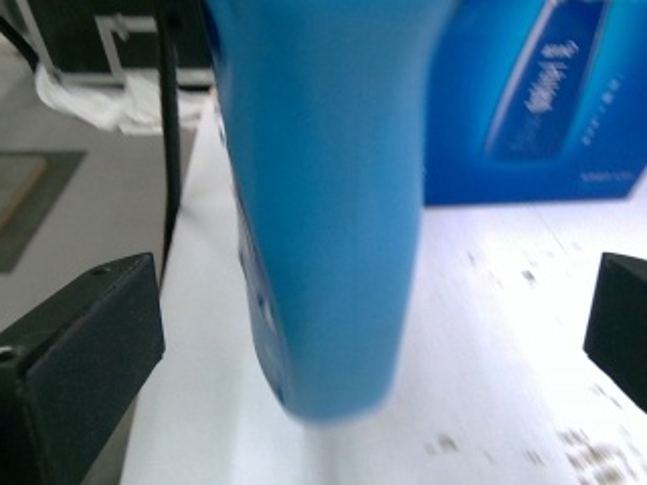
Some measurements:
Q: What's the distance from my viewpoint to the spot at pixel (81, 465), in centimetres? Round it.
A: approximately 7 cm
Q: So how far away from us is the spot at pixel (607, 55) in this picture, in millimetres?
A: approximately 284 mm
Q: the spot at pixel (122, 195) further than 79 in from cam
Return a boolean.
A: false
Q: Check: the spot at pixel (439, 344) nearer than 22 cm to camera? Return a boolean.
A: false
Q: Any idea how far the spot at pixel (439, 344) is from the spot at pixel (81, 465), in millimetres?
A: approximately 232 mm
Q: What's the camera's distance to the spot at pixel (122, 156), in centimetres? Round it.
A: approximately 170 cm
